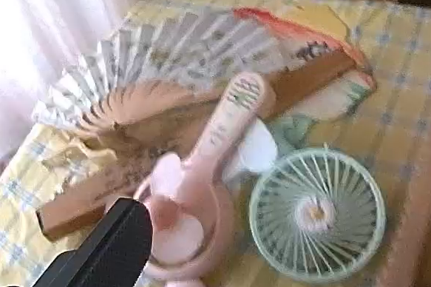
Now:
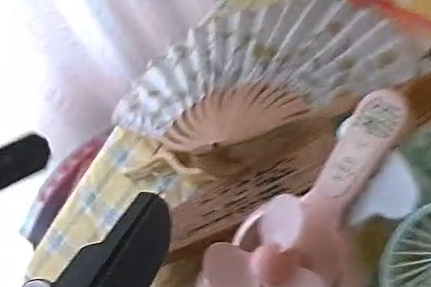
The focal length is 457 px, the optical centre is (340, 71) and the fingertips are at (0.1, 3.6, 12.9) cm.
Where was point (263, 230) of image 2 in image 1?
[151, 187]
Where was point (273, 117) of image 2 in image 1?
[164, 103]
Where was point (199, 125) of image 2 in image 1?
[104, 115]
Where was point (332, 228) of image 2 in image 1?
[208, 183]
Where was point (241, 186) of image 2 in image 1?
[137, 159]
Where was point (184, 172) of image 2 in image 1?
[92, 156]
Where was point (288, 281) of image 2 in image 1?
[173, 226]
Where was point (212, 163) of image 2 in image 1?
[113, 140]
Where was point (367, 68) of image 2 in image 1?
[243, 63]
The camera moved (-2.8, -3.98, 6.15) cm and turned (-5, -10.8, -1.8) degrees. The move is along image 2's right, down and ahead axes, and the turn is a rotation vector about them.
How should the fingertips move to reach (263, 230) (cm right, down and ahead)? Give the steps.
Same point in image 1: (151, 187)
Lens distortion: large, but it mostly cancels out here
Without the rotation = (151, 187) rotated by (5, 10.8, 1.8) degrees = (245, 136)
Shift in y = 136 - 230 = -94 px
Pixels from centre = 136 - 71 = 65 px
Depth = (focal length · move down - pixels from centre · move ahead) / shift = (457 · (-3.98) - 65 · 6.15) / (-94) = (-1818.86 - 399.75) / (-94) = -2218.61 / (-94) = 23.6 cm
Right of the camera ≈ -4.2 cm
Down from the camera ≈ 8.7 cm
From the fingertips = (right, down, depth) - fingertips = (-4.2, 8.7, 23.6) - (0.1, 3.6, 12.9) = (-4.3, 5.1, 10.7) cm
Between the fingers? no
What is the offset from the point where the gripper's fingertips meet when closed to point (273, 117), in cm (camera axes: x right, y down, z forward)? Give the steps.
Same point in image 1: (164, 103)
Lens distortion: large, but it mostly cancels out here
Without the rotation = (164, 103) rotated by (5, 10.8, 1.8) degrees = (257, 58)
Shift in y = 58 - 117 = -59 px
Pixels from centre = 58 - 71 = -13 px
Depth = (focal length · move down - pixels from centre · move ahead) / shift = (457 · (-3.98) - (-13) · 6.15) / (-59) = (-1818.86 - (-79.95)) / (-59) = -1738.91 / (-59) = 29.5 cm
Right of the camera = (x - centre x) · depth / focal length = (273 - 340) · 29.5 / 457 = -4.3 cm
Down from the camera = (y - centre y) · depth / focal length = (117 - 71) · 29.5 / 457 = 3.0 cm
From the fingertips = (right, down, depth) - fingertips = (-4.3, 3.0, 29.5) - (0.1, 3.6, 12.9) = (-4.4, -0.6, 16.6) cm
Between the fingers? no
